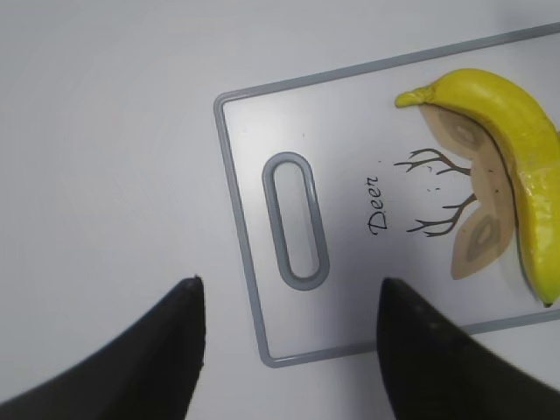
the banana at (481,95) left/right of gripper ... Right.
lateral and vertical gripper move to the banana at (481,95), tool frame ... Right by 136 mm, up by 33 mm.
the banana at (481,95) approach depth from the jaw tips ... 208 mm.
